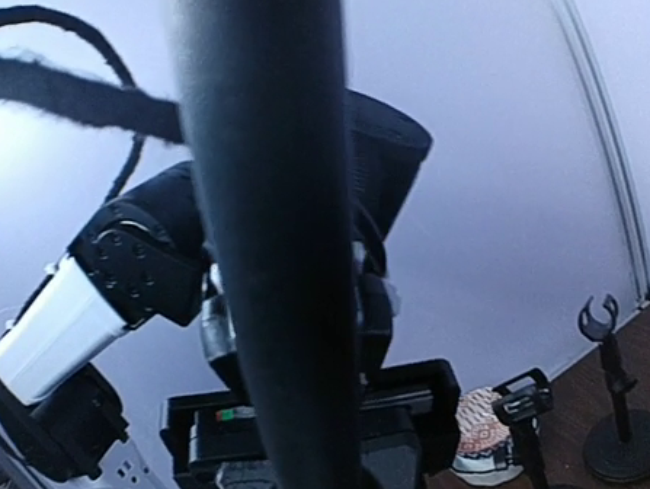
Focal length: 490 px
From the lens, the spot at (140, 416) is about 60.3 centimetres away.
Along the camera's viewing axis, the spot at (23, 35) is 48.1 centimetres out.
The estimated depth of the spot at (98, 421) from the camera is 37.3 centimetres.
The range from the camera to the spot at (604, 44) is 59.8 centimetres.
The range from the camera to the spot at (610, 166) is 69.2 centimetres.
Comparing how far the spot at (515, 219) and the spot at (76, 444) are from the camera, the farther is the spot at (515, 219).
